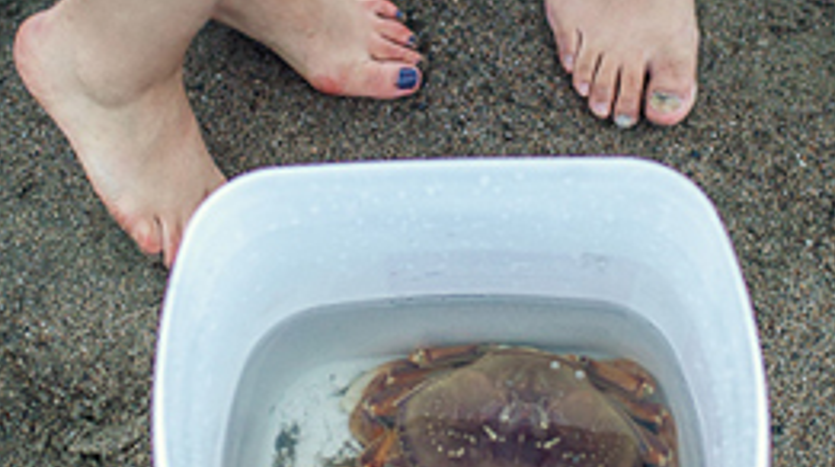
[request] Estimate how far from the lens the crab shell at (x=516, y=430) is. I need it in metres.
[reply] 0.813
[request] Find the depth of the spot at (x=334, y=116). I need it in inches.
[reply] 35.8
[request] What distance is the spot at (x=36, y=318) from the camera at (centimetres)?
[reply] 85.3
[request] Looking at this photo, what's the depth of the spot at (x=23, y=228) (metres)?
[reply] 0.877
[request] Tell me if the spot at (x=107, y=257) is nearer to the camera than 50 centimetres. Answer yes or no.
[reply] no
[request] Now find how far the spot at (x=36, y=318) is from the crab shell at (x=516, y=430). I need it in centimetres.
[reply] 26.4
